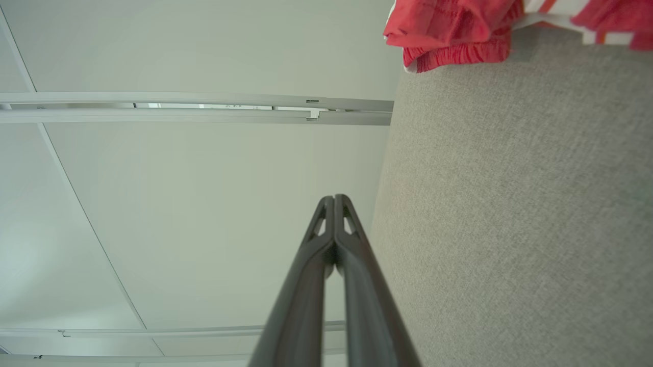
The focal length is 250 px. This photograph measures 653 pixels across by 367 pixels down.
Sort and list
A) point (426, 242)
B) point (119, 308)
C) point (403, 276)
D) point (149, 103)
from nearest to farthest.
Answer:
point (426, 242) < point (403, 276) < point (149, 103) < point (119, 308)

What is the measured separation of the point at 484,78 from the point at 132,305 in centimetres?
122.3

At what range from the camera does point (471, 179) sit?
0.612 ft

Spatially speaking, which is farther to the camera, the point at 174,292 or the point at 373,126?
the point at 174,292

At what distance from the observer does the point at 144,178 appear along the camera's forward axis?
0.689m

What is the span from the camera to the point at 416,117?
0.278 metres

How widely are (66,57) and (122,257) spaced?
1.929ft

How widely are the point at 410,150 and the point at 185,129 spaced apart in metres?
0.612

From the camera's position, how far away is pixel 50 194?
674 millimetres

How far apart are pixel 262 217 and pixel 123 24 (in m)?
0.613

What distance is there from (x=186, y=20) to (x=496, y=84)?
67.9cm

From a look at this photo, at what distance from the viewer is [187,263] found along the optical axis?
2.784 feet

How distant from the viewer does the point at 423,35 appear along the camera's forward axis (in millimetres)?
121

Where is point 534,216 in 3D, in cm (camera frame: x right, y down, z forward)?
(11.8, 1.9, 13.8)

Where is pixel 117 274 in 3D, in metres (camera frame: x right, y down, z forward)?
(-0.702, 0.313, 0.827)

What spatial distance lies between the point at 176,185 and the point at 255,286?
48.6cm

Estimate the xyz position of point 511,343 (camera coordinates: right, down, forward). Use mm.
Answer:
(118, 102, 153)

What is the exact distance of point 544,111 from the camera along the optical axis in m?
0.131

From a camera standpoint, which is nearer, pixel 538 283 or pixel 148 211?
pixel 538 283

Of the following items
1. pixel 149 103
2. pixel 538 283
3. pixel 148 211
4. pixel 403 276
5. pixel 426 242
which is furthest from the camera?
pixel 148 211

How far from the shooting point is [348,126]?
0.706 meters

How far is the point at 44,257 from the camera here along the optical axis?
0.767 m

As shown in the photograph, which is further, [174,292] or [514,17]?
[174,292]
